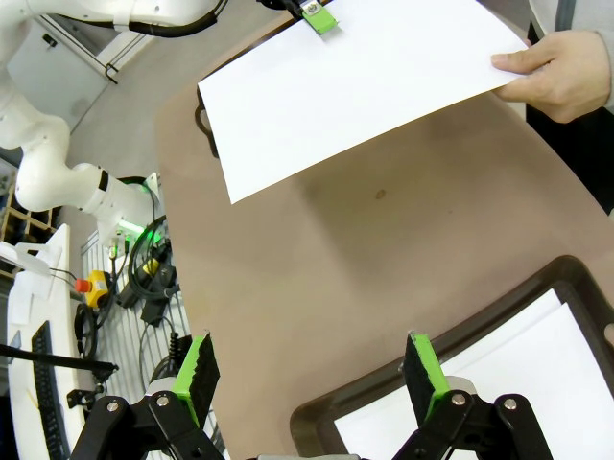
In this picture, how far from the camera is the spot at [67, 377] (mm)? 739 mm
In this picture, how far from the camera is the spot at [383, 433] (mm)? 345 mm
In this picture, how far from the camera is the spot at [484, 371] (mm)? 323 mm
